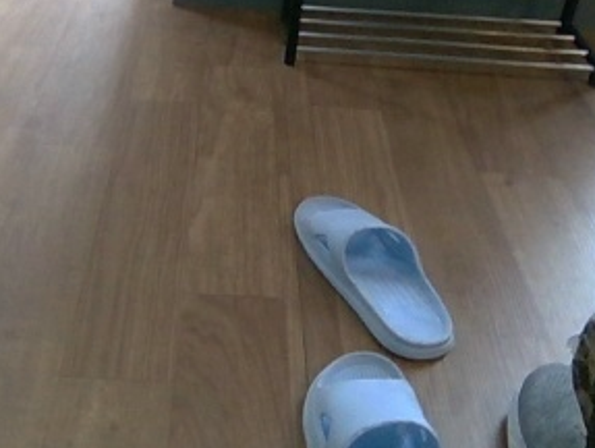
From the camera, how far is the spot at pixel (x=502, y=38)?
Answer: 1.423 meters.
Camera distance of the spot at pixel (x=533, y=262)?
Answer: 0.950 meters.
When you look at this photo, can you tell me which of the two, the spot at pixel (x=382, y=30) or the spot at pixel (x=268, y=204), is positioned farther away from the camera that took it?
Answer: The spot at pixel (x=382, y=30).
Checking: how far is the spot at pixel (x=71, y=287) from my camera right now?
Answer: 0.839 meters.
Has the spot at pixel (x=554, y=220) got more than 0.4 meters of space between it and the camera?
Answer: Yes.
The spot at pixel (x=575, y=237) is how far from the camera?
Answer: 0.991 meters.
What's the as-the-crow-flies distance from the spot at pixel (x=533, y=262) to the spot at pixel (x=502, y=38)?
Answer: 0.594 meters.
